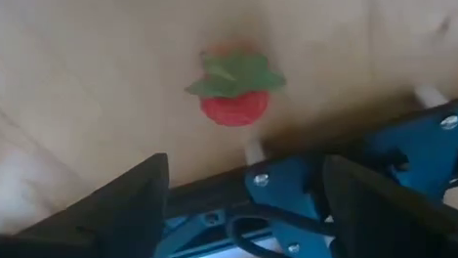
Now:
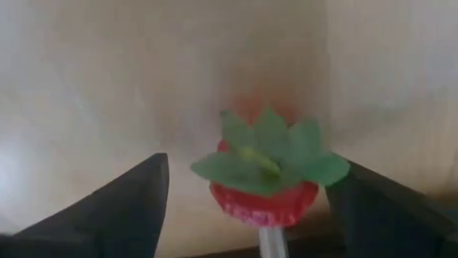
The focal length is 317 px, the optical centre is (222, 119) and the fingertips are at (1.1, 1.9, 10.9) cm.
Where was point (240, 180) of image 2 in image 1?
[216, 90]
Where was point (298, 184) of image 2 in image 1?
[254, 91]
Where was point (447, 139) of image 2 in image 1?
[361, 60]
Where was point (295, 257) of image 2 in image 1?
[271, 158]
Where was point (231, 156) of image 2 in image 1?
[211, 81]
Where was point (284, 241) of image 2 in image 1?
[262, 148]
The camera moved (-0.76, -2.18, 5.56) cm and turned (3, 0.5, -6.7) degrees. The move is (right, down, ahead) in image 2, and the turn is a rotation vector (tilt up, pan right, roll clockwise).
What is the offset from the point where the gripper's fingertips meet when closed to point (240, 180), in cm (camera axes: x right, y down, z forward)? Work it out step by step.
Same point in image 1: (216, 90)
Lens distortion: small
With the camera's turn undone = (216, 90) rotated by (-3, -0.5, 6.7) degrees = (216, 106)
Parallax in y = 106 − 180 = -74 px
Pixels from centre = 106 − 119 = -13 px
Depth = (focal length × move down − pixels from centre × move ahead) ÷ parallax = (317 × (-2.18) − (-13) × 5.56) ÷ (-74) = (-691.06 − (-72.28)) ÷ (-74) = -618.78 ÷ (-74) = 8.4 cm
Right of the camera = (x − centre x) × depth ÷ focal length = (240 − 222) × 8.4 ÷ 317 = 0.5 cm
Down from the camera = (y − centre y) × depth ÷ focal length = (180 − 119) × 8.4 ÷ 317 = 1.6 cm
Offset = (right, down, depth) − fingertips = (0.5, 1.6, 8.4) − (1.1, 1.9, 10.9) = (-0.6, -0.3, -2.5) cm
If I closed now, would that point be between the fingertips? maybe
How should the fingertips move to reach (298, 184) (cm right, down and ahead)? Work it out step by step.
Same point in image 1: (254, 91)
Lens distortion: small
With the camera's turn undone = (254, 91) rotated by (-3, -0.5, 6.7) degrees = (253, 111)
Parallax in y = 111 − 184 = -73 px
Pixels from centre = 111 − 119 = -8 px
Depth = (focal length × move down − pixels from centre × move ahead) ÷ parallax = (317 × (-2.18) − (-8) × 5.56) ÷ (-73) = (-691.06 − (-44.48)) ÷ (-73) = -646.58 ÷ (-73) = 8.9 cm
Right of the camera = (x − centre x) × depth ÷ focal length = (298 − 222) × 8.9 ÷ 317 = 2.1 cm
Down from the camera = (y − centre y) × depth ÷ focal length = (184 − 119) × 8.9 ÷ 317 = 1.8 cm
Offset = (right, down, depth) − fingertips = (2.1, 1.8, 8.9) − (1.1, 1.9, 10.9) = (1.0, -0.1, -2.0) cm
If I closed now, would that point be between the fingertips? yes
